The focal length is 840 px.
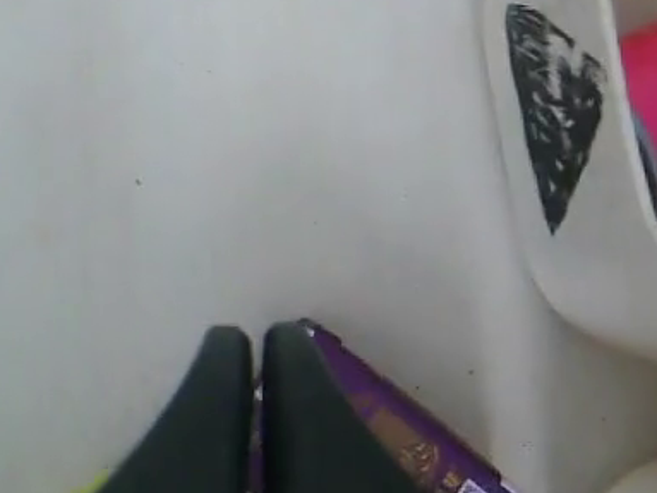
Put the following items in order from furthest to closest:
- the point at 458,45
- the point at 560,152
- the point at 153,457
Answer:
the point at 458,45 > the point at 560,152 > the point at 153,457

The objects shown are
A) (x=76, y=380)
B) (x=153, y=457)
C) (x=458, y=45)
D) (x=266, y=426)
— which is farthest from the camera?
(x=458, y=45)

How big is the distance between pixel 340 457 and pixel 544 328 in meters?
0.231

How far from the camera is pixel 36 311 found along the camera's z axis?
27.0cm

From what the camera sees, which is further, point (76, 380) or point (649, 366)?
point (649, 366)

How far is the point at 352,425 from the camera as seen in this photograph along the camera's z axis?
0.091 m

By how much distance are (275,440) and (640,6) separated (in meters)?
0.265

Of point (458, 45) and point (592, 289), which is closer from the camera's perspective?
point (592, 289)

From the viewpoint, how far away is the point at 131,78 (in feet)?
0.906

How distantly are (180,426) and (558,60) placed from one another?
0.589ft

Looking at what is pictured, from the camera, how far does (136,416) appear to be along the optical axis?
276mm

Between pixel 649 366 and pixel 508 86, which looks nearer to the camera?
pixel 508 86

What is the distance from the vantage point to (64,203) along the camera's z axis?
27.2cm

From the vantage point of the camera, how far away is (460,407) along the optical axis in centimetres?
29.8

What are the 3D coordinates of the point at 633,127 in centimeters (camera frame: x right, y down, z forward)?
(7.4, -2.9, 21.1)

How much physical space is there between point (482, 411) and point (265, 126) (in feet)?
0.399

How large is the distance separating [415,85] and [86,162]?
0.117 metres

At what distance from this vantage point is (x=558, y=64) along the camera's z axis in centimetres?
23.6

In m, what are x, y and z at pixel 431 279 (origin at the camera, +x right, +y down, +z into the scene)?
(0.035, 0.011, 0.296)

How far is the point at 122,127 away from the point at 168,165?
2.0 centimetres

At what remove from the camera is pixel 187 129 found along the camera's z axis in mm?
280

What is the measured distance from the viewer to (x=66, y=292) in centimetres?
27.2

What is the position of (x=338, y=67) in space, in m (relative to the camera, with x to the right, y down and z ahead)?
(0.004, -0.062, 0.290)
